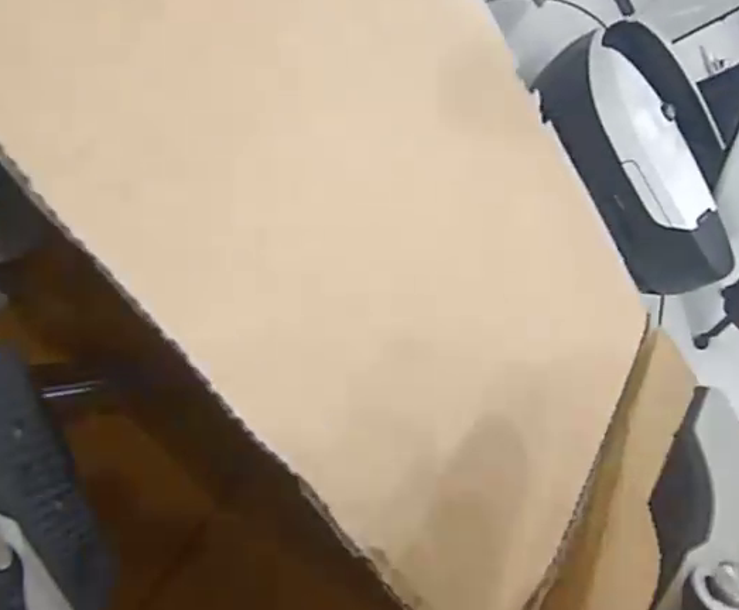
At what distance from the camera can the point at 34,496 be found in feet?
0.294

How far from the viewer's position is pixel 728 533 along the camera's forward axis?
87 millimetres

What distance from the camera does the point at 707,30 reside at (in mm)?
2847

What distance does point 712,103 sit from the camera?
2.087 metres

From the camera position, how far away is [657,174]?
167.4 cm
